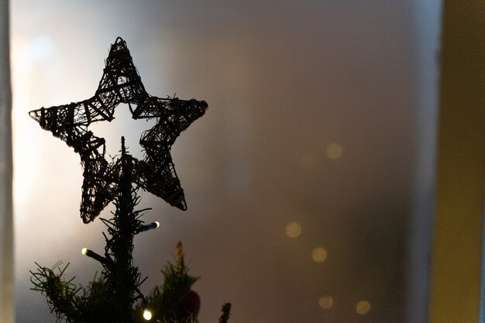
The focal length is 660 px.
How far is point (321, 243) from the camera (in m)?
0.885
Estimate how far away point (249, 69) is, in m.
0.894
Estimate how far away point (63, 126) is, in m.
0.712
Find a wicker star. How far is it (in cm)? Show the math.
Location: (150, 139)
Edge pixels: (111, 45), (170, 204)
Size in pixels = √((170 - 111)² + (204 - 45)²) = 170 px
Real size ≈ 18.5 cm
Depth = focal length · real size / size in pixels = 660 · 18.5 / 170 = 71.8 cm
